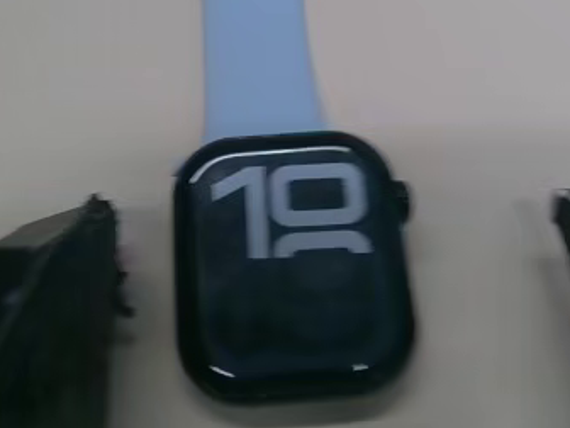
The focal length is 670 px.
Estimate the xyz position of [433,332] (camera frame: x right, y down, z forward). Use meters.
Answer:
(0.021, 0.017, 0.101)

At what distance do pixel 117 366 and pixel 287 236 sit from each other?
0.030 m

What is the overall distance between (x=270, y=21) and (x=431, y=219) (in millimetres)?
48

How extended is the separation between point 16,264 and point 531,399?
0.069 meters

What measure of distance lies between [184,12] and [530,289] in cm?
7.9

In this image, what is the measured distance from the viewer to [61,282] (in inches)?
2.89

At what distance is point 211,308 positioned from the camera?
0.092m

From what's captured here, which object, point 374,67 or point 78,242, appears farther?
point 374,67

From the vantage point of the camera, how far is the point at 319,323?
3.62 inches

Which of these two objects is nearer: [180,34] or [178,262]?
[178,262]

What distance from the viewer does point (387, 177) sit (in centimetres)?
10.2

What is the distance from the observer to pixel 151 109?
4.60 inches

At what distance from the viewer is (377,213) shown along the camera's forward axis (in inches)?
3.89

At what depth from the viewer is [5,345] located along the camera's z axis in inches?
2.41

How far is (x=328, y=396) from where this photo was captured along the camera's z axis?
0.298 feet

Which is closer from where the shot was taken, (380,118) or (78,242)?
(78,242)

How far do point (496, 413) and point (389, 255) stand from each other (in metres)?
0.025

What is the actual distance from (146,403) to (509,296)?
5.5 cm

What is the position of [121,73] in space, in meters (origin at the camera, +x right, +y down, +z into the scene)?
(-0.030, -0.025, 0.120)

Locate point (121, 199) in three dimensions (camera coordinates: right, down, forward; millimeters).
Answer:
(-26, -2, 108)

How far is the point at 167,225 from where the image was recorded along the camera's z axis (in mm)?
106
